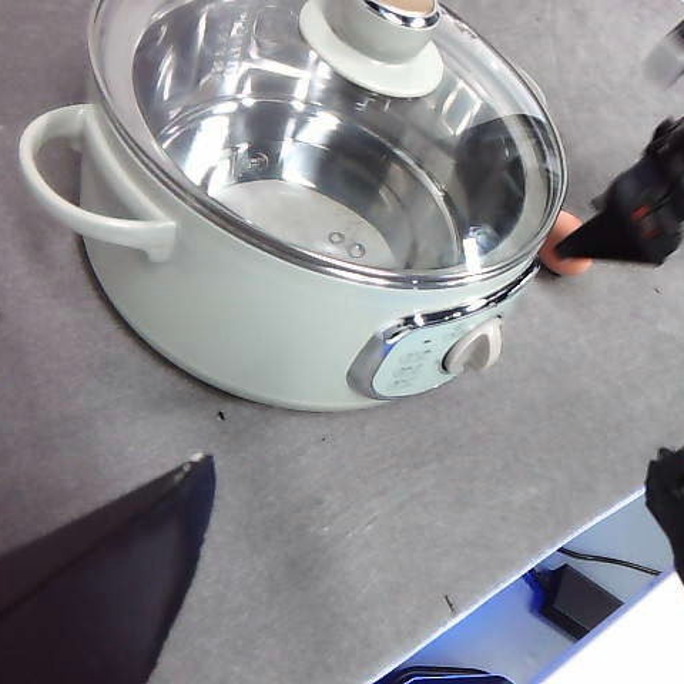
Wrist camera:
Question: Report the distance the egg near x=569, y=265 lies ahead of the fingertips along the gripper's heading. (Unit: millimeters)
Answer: 389 millimeters

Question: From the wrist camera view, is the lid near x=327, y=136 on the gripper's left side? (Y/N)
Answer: Y

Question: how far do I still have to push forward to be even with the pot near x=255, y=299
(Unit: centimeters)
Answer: 14.9 centimeters

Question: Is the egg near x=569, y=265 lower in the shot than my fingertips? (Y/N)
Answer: N

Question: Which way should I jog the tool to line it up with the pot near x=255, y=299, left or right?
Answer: left

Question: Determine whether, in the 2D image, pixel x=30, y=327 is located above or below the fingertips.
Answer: above

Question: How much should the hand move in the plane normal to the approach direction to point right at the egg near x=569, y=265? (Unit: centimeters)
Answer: 10.7 centimeters to the right / 5.1 centimeters down

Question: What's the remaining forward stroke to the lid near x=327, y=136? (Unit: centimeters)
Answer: 33.6 centimeters

